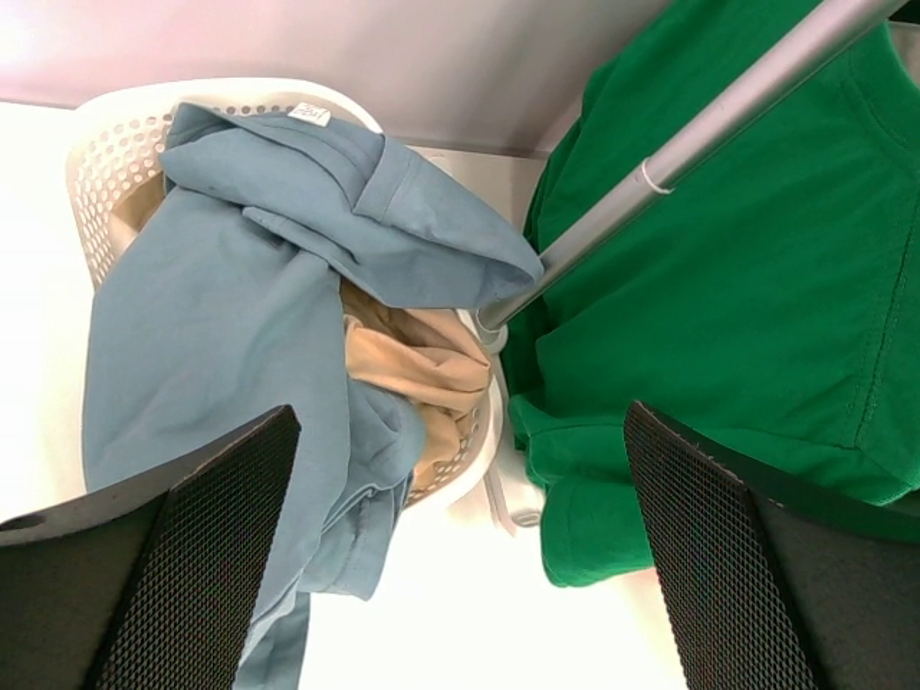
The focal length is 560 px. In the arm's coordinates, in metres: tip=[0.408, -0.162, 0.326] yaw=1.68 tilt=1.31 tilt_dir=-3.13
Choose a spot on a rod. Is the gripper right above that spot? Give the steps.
Rod: at (831, 28)
Spot straight below the gripper: (345, 507)
Offset right in the picture ≈ 0.144 m
Offset up in the picture ≈ 0.162 m
Picture right, in the arm's axes = (cos(yaw), sin(yaw)) = (cos(1.68), sin(1.68)) = (-0.109, 0.994)
Picture up, in the arm's axes = (-sin(yaw), cos(yaw)) = (-0.994, -0.109)
Move = offset right × picture right + offset up × picture up = 0.144 × (-0.109, 0.994) + 0.162 × (-0.994, -0.109) = (-0.177, 0.125) m
Goal = tip + move = (0.408, -0.162) + (-0.177, 0.125) = (0.231, -0.037) m
Length of the move = √((-0.177)² + 0.125²) = 0.217 m
Lined up (within 0.02 m)? 0.217 ≥ 0.02, so no
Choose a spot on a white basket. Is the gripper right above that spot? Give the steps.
White basket: at (122, 125)
Spot straight below the gripper: (345, 507)
Offset right in the picture ≈ -0.173 m
Offset up in the picture ≈ 0.265 m
Picture right, in the arm's axes = (cos(yaw), sin(yaw)) = (cos(1.68), sin(1.68)) = (-0.109, 0.994)
Picture up, in the arm's axes = (-sin(yaw), cos(yaw)) = (-0.994, -0.109)
Move = offset right × picture right + offset up × picture up = -0.173 × (-0.109, 0.994) + 0.265 × (-0.994, -0.109) = (-0.245, -0.201) m
Goal = tip + move = (0.408, -0.162) + (-0.245, -0.201) = (0.163, -0.363) m
Length of the move = √((-0.245)² + (-0.201)²) = 0.317 m
Lined up (within 0.02 m)? 0.317 ≥ 0.02, so no
